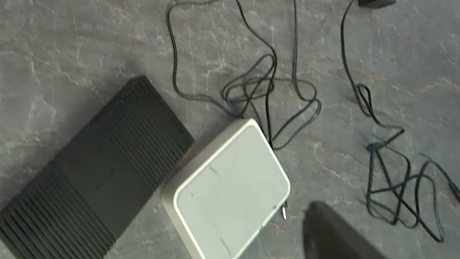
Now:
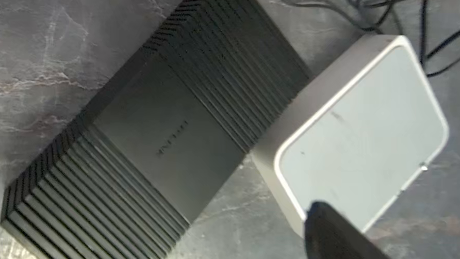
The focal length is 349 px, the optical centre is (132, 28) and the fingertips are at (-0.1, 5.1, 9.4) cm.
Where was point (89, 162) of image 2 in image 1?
[53, 191]
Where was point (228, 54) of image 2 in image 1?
[143, 127]
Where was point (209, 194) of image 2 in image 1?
[129, 219]
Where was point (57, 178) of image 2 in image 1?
[32, 201]
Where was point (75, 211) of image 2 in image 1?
[42, 224]
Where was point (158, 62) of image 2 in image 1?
[98, 129]
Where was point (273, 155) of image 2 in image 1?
[172, 195]
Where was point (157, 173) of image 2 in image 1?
[95, 201]
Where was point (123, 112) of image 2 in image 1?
[75, 159]
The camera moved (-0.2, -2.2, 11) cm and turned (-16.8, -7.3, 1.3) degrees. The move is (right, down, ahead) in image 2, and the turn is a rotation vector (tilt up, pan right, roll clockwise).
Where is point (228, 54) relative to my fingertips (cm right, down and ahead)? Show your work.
Same point in image 1: (143, 127)
Lens distortion: small
Corrected for the turn = (143, 127) rotated by (16.8, 7.3, -1.3) degrees = (188, 22)
Shift in x = 188 - 228 = -40 px
Pixels from centre = 188 - 132 = 56 px
Depth = (focal length * move right - pixels from centre * move ahead) / shift = (349 * (-0.2) - 56 * 11) / (-40) = (-69.8 - 616) / (-40) = -685.8 / (-40) = 17.1 cm
Right of the camera = (x - centre x) * depth / focal length = (228 - 132) * 17.1 / 349 = 4.7 cm
Down from the camera = (y - centre y) * depth / focal length = (54 - 28) * 17.1 / 349 = 1.3 cm
Offset = (right, down, depth) - fingertips = (4.7, 1.3, 17.1) - (-0.1, 5.1, 9.4) = (4.8, -3.8, 7.7) cm
Between the fingers? no
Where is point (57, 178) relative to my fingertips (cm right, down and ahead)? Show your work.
Same point in image 1: (32, 201)
Lens distortion: small
Corrected for the turn = (32, 201) rotated by (16.8, 7.3, -1.3) degrees = (88, 85)
Shift in y = 85 - 178 = -93 px
Pixels from centre = 85 - 28 = 57 px
Depth = (focal length * move down - pixels from centre * move ahead) / shift = (349 * (-2.2) - 57 * 11) / (-93) = (-767.8 - 627) / (-93) = -1394.8 / (-93) = 15.0 cm
Right of the camera ≈ -3.3 cm
Down from the camera ≈ 6.1 cm
Offset = (right, down, depth) - fingertips = (-3.3, 6.1, 15.0) - (-0.1, 5.1, 9.4) = (-3.2, 1.0, 5.6) cm
Between the fingers? no
